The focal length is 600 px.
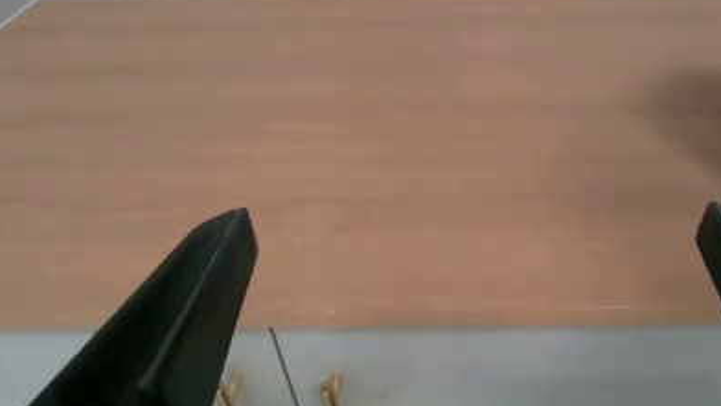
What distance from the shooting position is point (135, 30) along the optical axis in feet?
2.634

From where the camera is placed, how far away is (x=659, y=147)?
509mm

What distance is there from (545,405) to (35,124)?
1.803 feet

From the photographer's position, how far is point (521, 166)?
50.3 centimetres

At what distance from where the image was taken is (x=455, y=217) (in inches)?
17.95

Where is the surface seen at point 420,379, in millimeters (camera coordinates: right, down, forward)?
(46, 135, 445)

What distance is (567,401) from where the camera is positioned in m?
0.459

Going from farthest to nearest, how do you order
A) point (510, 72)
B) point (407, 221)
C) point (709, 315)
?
1. point (510, 72)
2. point (407, 221)
3. point (709, 315)

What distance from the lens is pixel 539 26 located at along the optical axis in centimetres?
73.7

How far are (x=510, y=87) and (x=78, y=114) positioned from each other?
0.435 meters

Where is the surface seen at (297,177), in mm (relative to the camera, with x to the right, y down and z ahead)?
(-52, -21, 518)

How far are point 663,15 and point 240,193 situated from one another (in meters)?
0.592

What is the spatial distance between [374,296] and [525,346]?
0.115 metres

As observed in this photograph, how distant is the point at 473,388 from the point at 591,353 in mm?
97

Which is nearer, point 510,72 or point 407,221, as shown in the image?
point 407,221

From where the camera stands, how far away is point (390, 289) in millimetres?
403

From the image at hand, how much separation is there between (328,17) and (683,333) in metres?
0.587

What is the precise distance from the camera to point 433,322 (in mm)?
384

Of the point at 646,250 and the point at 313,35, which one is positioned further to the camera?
the point at 313,35

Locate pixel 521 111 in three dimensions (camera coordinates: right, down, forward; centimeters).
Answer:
(15.7, -9.0, 57.4)

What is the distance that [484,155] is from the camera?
1.705 ft

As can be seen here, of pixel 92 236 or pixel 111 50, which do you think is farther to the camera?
pixel 111 50

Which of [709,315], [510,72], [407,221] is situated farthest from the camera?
[510,72]
